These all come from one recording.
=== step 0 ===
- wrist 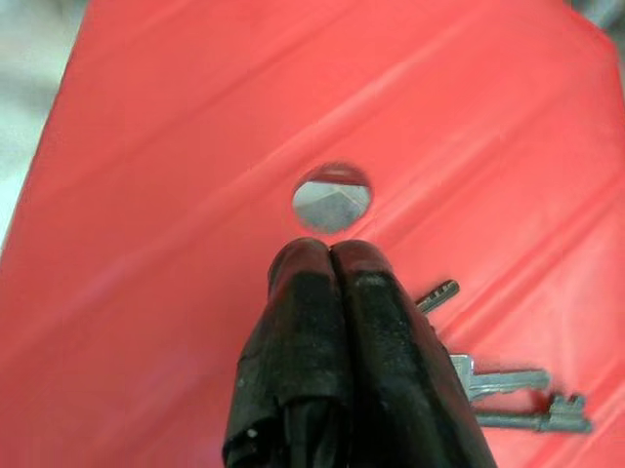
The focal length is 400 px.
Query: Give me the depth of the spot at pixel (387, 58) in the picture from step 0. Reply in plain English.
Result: Somewhere near 16.4cm.
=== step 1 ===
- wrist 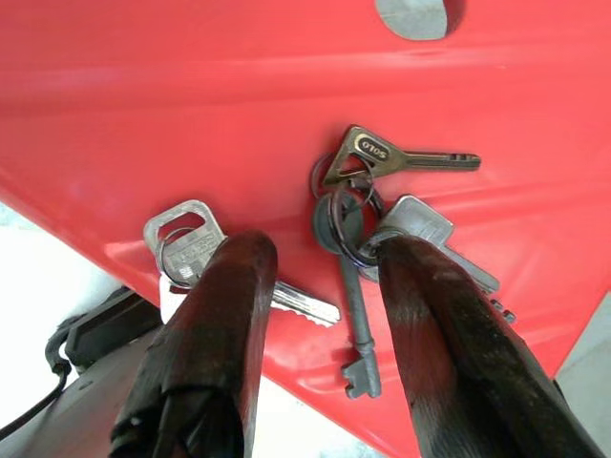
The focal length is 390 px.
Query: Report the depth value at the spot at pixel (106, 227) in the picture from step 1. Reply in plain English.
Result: 10.9cm, roughly.
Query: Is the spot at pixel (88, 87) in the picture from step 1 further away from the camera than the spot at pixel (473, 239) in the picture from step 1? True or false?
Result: False
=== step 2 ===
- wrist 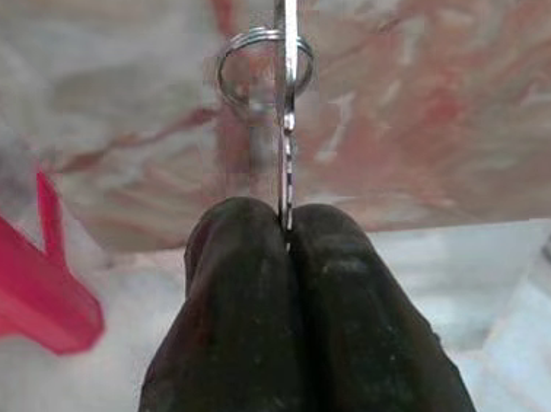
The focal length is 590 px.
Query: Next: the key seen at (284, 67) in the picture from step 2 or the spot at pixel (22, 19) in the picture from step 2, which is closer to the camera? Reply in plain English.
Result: The key seen at (284, 67) in the picture from step 2.
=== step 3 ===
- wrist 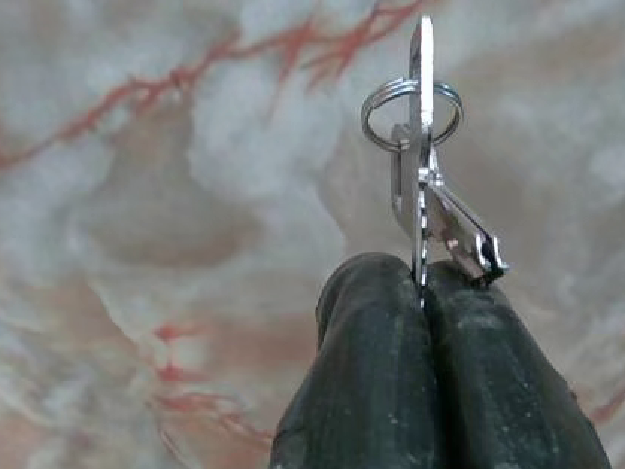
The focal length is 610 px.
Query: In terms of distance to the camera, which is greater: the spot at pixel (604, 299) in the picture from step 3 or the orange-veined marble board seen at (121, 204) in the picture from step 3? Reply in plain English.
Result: The spot at pixel (604, 299) in the picture from step 3 is farther.
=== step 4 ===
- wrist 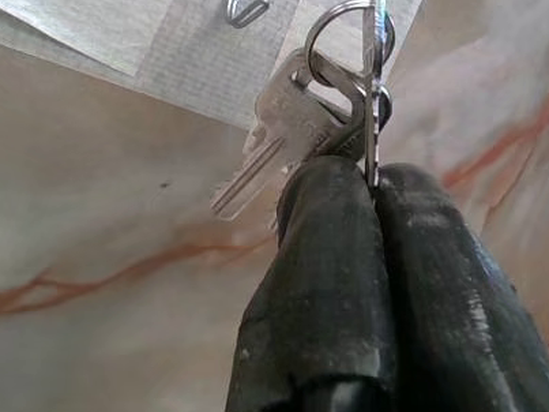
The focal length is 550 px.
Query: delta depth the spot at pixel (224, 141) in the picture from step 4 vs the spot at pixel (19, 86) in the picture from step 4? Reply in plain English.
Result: By about 2.3cm.
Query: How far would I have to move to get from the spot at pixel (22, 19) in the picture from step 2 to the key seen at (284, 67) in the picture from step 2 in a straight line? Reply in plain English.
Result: roughly 20.8cm
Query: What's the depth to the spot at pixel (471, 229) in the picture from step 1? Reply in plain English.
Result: The depth is 13.3cm.
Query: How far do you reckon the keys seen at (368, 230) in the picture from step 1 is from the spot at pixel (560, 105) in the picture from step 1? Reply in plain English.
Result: About 8.7cm, straight-line.
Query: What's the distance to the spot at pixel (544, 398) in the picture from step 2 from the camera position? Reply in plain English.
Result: I'd say 70.2cm.
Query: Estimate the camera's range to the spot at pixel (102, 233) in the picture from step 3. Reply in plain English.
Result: That's 23.8cm.
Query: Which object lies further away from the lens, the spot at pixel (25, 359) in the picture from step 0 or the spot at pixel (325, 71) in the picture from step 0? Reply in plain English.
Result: The spot at pixel (325, 71) in the picture from step 0 lies farther out.
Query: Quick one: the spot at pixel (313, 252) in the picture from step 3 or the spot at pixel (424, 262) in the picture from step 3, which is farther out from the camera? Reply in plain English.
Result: The farther one is the spot at pixel (313, 252) in the picture from step 3.
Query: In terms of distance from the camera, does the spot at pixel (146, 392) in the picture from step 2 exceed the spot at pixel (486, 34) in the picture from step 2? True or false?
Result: False
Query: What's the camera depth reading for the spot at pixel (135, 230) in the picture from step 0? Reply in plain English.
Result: I'd estimate 14.2cm.
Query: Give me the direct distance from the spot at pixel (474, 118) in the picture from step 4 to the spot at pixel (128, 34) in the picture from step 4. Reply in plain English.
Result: Close to 11.1cm.
